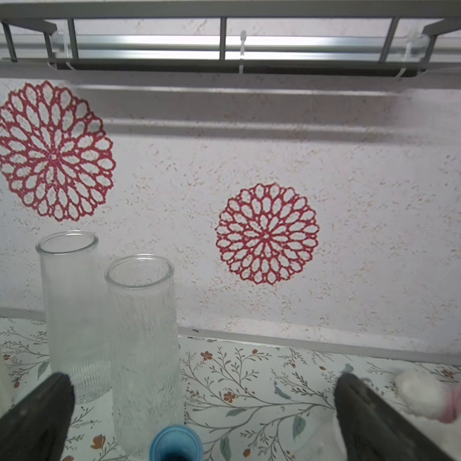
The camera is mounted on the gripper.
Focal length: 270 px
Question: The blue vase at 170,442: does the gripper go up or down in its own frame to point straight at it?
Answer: down

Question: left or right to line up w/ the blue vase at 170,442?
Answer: left

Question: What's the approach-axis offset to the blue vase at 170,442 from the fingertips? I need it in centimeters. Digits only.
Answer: 6.2

